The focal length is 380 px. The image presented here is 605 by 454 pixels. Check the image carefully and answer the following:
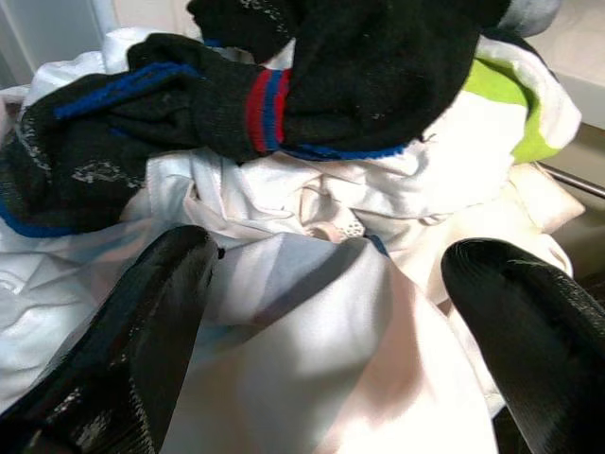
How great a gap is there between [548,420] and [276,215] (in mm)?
127

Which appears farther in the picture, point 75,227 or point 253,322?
point 75,227

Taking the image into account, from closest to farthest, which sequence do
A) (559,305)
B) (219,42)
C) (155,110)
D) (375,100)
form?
(559,305) < (375,100) < (155,110) < (219,42)

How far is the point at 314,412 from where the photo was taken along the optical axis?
99 millimetres

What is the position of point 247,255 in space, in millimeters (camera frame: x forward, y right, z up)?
(128, -17, -12)

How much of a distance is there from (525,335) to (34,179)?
7.42 inches

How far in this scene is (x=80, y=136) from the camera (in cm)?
16.4

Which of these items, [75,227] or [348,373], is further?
[75,227]

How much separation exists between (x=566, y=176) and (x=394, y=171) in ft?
0.889

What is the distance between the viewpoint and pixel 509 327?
0.255 feet

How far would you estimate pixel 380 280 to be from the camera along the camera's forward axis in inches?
4.59

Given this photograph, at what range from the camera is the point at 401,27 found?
121mm

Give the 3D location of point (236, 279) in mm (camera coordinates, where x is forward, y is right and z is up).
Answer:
(126, -21, -20)

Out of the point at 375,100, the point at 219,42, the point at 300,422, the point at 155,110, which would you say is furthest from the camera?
the point at 219,42

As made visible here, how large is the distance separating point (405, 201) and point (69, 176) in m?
0.152

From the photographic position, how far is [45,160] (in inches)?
6.53

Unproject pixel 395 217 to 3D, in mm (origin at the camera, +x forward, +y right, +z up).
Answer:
(185, 47, 2)

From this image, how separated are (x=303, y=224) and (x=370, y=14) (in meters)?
0.094

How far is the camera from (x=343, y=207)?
0.603ft

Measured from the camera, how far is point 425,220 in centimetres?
19.0

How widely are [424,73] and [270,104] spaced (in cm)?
5.3

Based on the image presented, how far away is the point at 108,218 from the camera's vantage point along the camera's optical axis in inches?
7.10

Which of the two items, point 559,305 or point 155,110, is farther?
point 155,110
